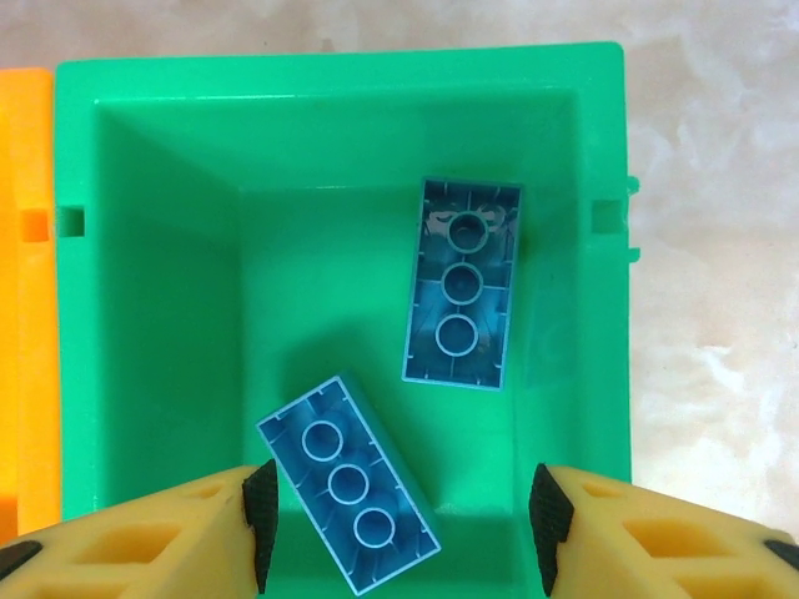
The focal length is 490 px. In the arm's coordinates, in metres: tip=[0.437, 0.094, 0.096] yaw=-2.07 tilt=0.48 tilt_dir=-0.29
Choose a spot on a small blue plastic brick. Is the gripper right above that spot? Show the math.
Small blue plastic brick: at (370, 514)
Spot straight below the gripper: (425, 407)
Gap right in the picture ≈ -0.016 m
Gap up in the picture ≈ -0.031 m
Picture right, in the arm's axes = (cos(yaw), sin(yaw)) = (cos(-2.07), sin(-2.07)) = (-0.479, -0.878)
Picture up, in the arm's axes = (-sin(yaw), cos(yaw)) = (0.878, -0.479)
Move = gap right × picture right + gap up × picture up = -0.016 × (-0.479, -0.878) + (-0.031) × (0.878, -0.479) = (-0.020, 0.029) m
Goal = tip + move = (0.437, 0.094) + (-0.020, 0.029) = (0.417, 0.123) m
Length of the move = √((-0.020)² + 0.029²) = 0.035 m
Lined up (within 0.02 m)? 0.035 ≥ 0.02, so no
